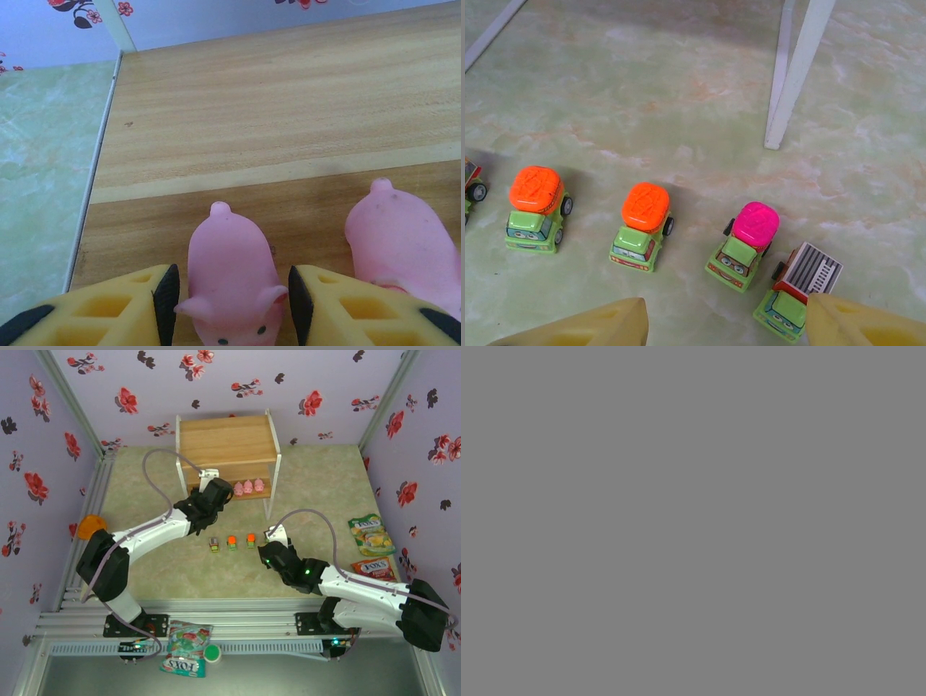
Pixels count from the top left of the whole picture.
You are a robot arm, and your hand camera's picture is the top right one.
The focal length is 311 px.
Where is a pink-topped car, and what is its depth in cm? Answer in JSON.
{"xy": [745, 245], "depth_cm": 18.4}
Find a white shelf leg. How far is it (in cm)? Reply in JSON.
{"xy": [794, 74], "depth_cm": 18.6}
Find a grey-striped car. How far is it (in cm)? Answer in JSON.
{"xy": [802, 287], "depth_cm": 16.9}
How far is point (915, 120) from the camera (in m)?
0.29
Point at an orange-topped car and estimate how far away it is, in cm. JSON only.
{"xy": [536, 208], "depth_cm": 18.4}
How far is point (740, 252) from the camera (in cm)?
18.3
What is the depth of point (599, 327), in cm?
7.1
